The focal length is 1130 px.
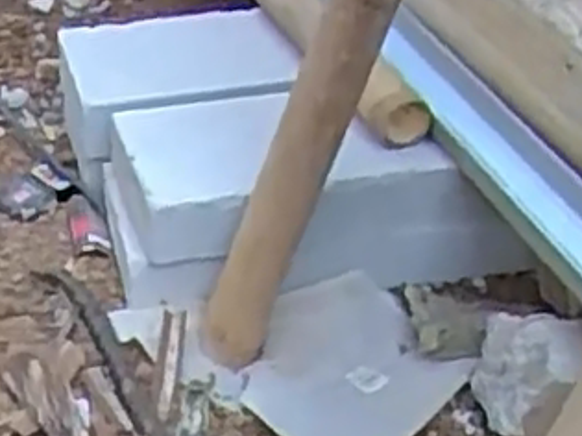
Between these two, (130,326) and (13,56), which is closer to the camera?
(130,326)

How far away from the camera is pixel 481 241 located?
3.953 ft

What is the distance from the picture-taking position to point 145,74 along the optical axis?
4.196 ft

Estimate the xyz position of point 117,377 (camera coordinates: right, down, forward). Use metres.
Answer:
(-0.165, 0.152, 1.067)

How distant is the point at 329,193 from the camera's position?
1.16m

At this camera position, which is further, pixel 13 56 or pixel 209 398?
pixel 13 56

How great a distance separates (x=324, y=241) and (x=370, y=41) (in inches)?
11.69

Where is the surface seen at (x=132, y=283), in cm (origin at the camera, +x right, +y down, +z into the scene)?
(-16.3, 6.7, 114.7)

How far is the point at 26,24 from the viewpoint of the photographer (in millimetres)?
1631

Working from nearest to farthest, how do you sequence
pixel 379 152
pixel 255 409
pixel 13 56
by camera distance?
pixel 255 409, pixel 379 152, pixel 13 56

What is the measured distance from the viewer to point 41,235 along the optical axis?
1.25 m

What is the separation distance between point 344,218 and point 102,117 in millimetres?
289

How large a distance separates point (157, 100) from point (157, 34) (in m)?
0.19

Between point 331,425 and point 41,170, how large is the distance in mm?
500

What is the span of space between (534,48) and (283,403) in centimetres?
49.7

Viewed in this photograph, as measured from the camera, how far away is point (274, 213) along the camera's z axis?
107.5cm

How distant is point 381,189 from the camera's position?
1169 mm

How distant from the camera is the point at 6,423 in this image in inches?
39.88

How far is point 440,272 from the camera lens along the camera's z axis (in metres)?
1.22

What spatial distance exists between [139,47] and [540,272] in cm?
53.2

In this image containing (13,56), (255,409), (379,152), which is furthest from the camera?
(13,56)

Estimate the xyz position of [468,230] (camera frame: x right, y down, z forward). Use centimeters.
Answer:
(18.4, 1.2, 119.4)

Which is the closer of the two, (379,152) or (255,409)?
(255,409)
